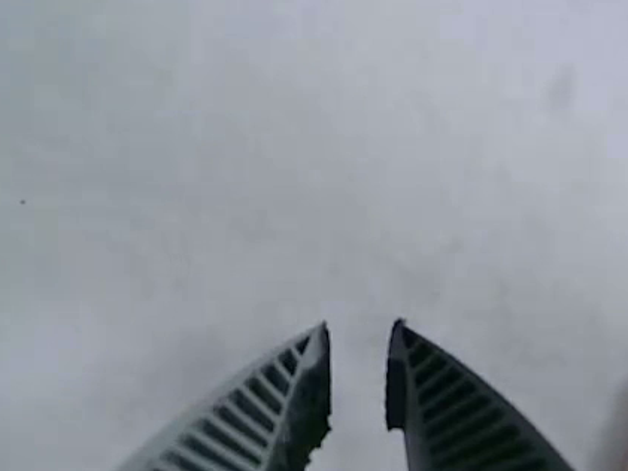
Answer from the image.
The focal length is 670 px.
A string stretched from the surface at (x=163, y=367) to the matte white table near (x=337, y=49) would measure 7.7 cm.
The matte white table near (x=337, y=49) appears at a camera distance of 14.4 cm.
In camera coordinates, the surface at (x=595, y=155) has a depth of 14.1 cm.
